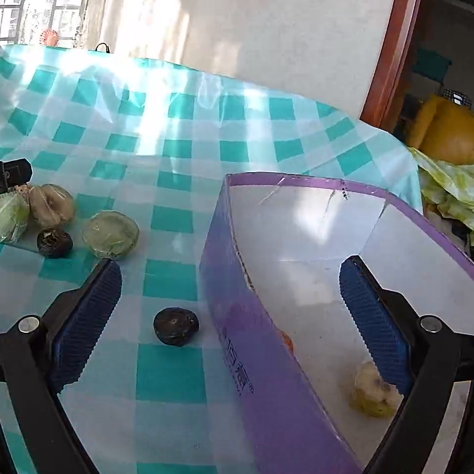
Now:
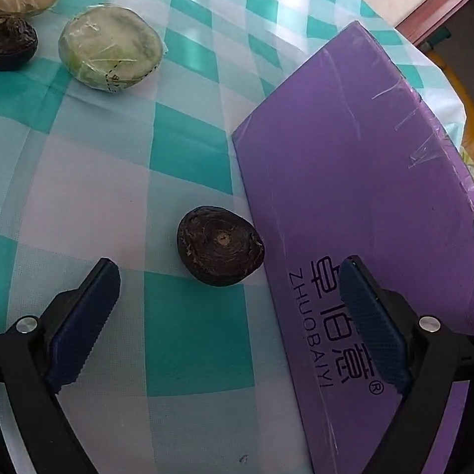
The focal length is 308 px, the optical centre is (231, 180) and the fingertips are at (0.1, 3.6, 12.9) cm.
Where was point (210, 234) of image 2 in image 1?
[167, 319]
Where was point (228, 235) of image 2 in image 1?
[176, 319]
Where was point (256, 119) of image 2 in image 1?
[206, 249]
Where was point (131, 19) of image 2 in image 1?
[116, 216]
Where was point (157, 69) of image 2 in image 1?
[139, 241]
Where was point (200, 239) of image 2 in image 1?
[162, 323]
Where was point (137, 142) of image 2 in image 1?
[135, 282]
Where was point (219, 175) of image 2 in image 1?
[189, 291]
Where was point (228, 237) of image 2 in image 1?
[176, 320]
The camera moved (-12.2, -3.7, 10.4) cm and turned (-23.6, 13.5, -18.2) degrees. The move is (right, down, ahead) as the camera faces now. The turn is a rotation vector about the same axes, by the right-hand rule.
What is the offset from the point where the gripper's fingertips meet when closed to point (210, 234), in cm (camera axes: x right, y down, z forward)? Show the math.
In image 1: (167, 319)
Lens distortion: too large to triangulate
Estimated depth ≈ 13.7 cm
Right of the camera = (x − centre x) × depth ÷ focal length = (210 − 231) × 13.7 ÷ 308 = -0.9 cm
Down from the camera = (y − centre y) × depth ÷ focal length = (234 − 180) × 13.7 ÷ 308 = 2.4 cm
Offset = (right, down, depth) − fingertips = (-0.9, 2.4, 13.7) − (0.1, 3.6, 12.9) = (-1.0, -1.2, 0.8) cm
Is that point where the fingertips would close? maybe
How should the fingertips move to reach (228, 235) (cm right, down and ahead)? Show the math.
In image 1: (176, 319)
Lens distortion: too large to triangulate
Estimated depth ≈ 14.0 cm
Right of the camera = (x − centre x) × depth ÷ focal length = (228 − 231) × 14.0 ÷ 308 = -0.1 cm
Down from the camera = (y − centre y) × depth ÷ focal length = (235 − 180) × 14.0 ÷ 308 = 2.5 cm
Offset = (right, down, depth) − fingertips = (-0.1, 2.5, 14.0) − (0.1, 3.6, 12.9) = (-0.2, -1.1, 1.1) cm
Is that point where the fingertips would close? maybe
